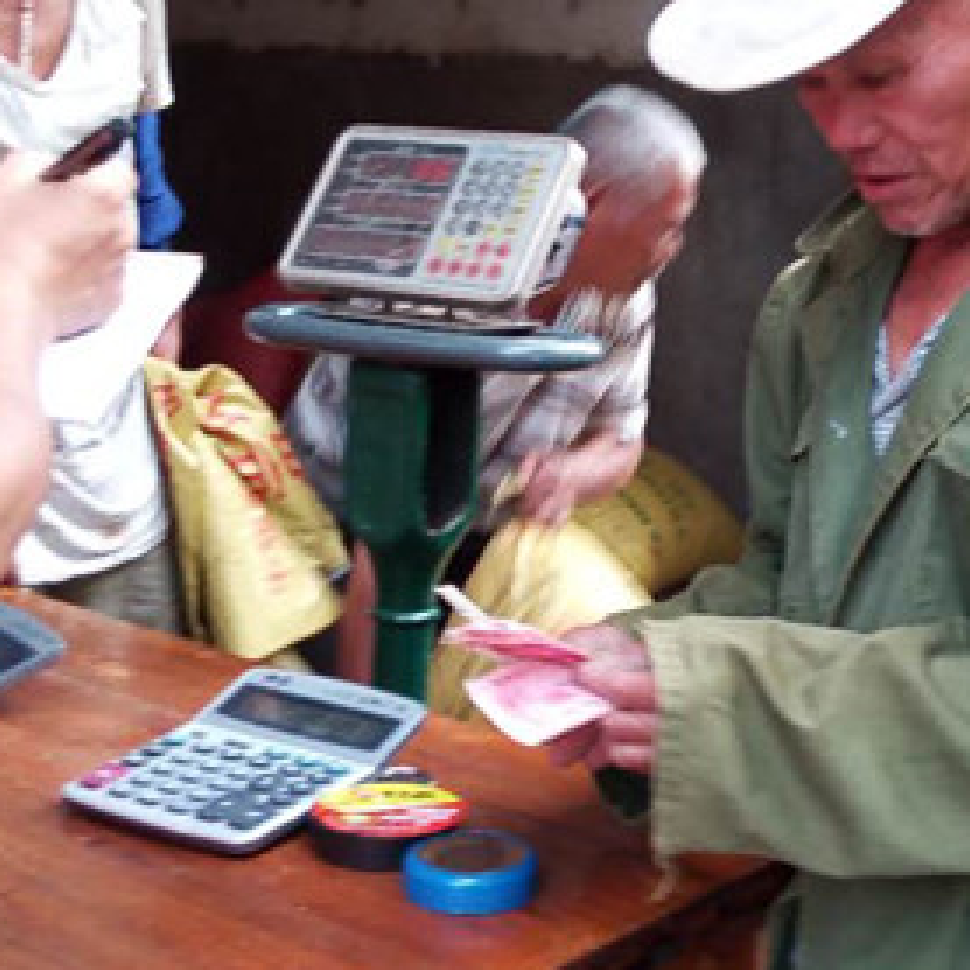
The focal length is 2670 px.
Q1. In this image, which is closer: the yellow woven sack seen at column 593, row 565 or the point at column 933, row 492? Tell me briefly.
A1. The nearer one is the point at column 933, row 492.

Q2. Calculate the distance from the yellow woven sack seen at column 593, row 565 to the point at column 544, row 414. Tell me briefly.
A2. The distance is about 0.5 ft.

Q3. Give the depth of the point at column 544, row 414 relative to the camera. Tell me briefly.
A3. I'd say 8.0 ft.

Q4. Measure the point at column 460, row 176 to the point at column 926, row 278, straight line. Tell me briefly.
A4. Looks like 1.0 ft.

Q5. How far into the scene is the point at column 460, row 176, counting from the camera? Tell me briefly.
A5. Around 5.8 ft.

